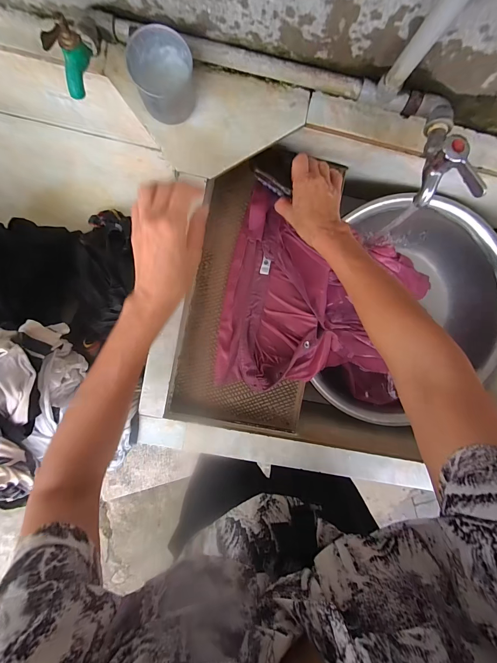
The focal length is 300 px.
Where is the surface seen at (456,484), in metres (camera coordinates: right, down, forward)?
(0.145, 0.107, 0.212)

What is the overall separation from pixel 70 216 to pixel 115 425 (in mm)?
477

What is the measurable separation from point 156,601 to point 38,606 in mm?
79

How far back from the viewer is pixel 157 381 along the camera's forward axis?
44.4 cm

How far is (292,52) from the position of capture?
35.4cm

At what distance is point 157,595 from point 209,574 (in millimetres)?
42

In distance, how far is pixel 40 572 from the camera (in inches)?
8.52

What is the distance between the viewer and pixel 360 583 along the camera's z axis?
22.6cm

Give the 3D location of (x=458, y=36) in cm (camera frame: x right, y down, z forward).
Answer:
(20.2, -28.4, 29.3)

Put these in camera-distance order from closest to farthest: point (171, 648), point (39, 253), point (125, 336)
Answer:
1. point (171, 648)
2. point (125, 336)
3. point (39, 253)

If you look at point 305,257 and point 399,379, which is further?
point 305,257

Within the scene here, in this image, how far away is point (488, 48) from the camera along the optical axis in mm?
297

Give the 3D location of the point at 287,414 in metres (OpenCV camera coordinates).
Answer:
(0.063, 0.134, 0.491)

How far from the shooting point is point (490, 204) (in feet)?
1.736

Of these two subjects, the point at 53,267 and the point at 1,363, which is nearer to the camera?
the point at 1,363

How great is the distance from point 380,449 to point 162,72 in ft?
2.006

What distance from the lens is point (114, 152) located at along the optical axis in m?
0.576

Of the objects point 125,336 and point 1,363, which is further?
point 1,363

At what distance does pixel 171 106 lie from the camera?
1.198ft

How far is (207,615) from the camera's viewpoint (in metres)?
0.226

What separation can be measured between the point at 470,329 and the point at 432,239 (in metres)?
0.175

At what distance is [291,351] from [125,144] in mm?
495

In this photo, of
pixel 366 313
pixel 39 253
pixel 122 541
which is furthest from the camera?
pixel 122 541
